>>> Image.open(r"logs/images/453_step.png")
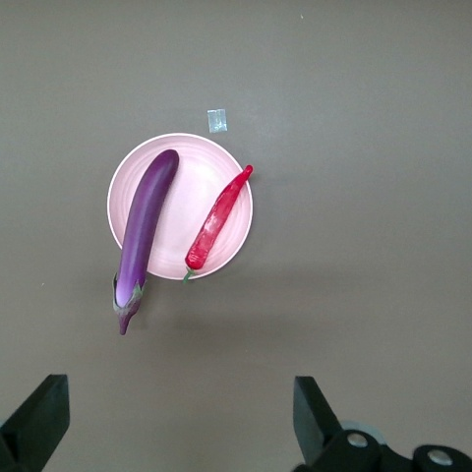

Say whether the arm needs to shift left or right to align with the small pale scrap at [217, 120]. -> right
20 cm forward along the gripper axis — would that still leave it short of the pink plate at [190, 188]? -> Yes.
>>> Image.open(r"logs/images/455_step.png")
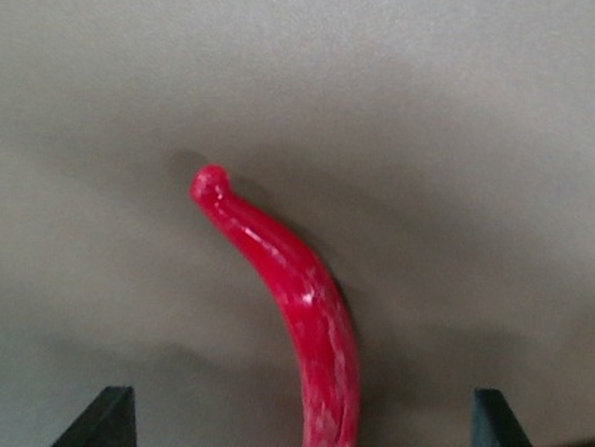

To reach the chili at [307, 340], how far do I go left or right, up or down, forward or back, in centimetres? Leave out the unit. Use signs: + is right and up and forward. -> [0.1, 1.7, 0.2]
